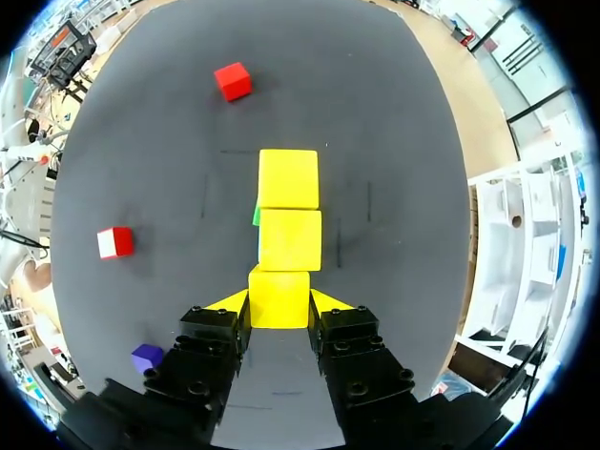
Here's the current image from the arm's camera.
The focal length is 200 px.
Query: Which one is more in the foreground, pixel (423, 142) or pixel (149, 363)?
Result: That's pixel (149, 363).
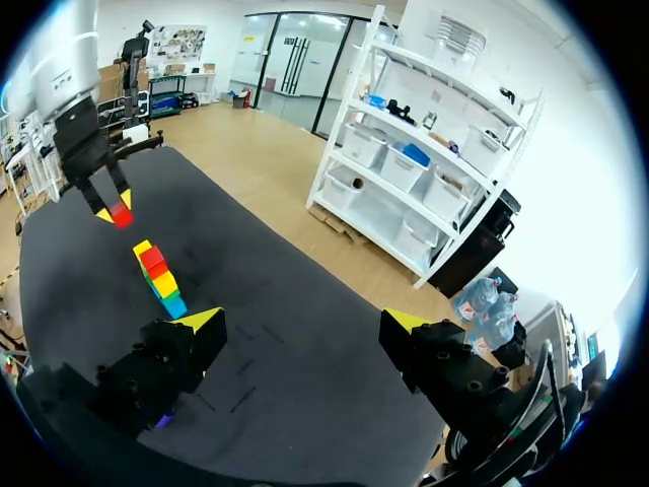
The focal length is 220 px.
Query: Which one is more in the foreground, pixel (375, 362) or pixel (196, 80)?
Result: That's pixel (375, 362).
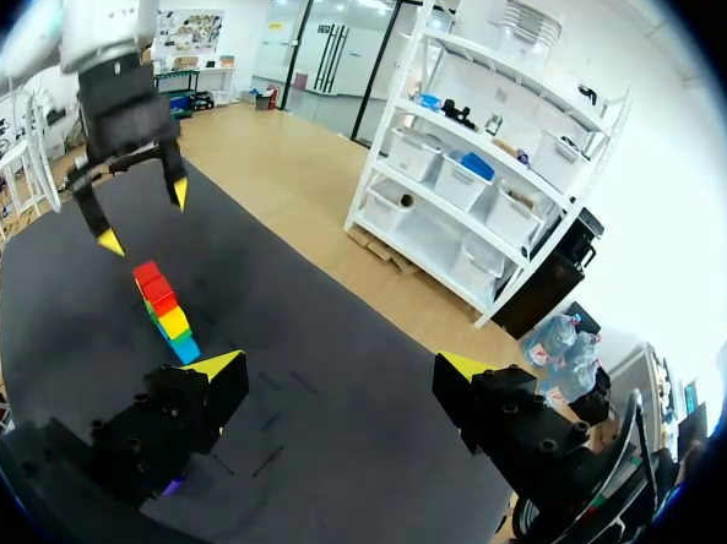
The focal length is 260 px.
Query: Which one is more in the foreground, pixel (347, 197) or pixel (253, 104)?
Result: That's pixel (347, 197).
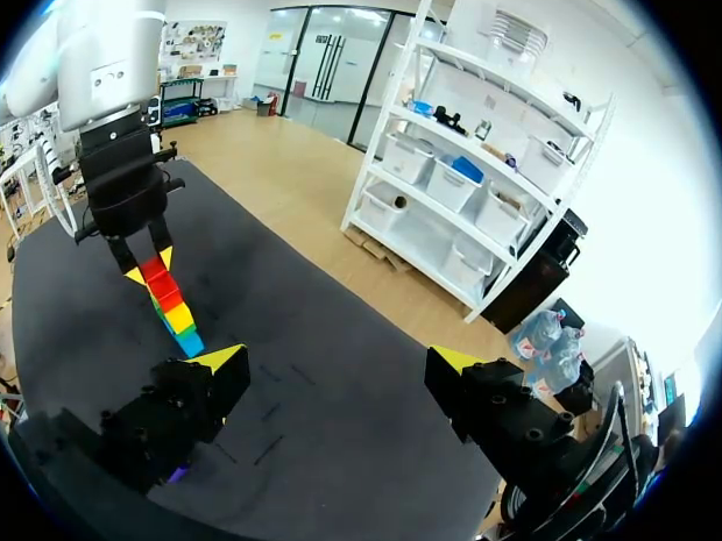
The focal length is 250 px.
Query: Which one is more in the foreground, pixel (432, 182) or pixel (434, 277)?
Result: That's pixel (432, 182).
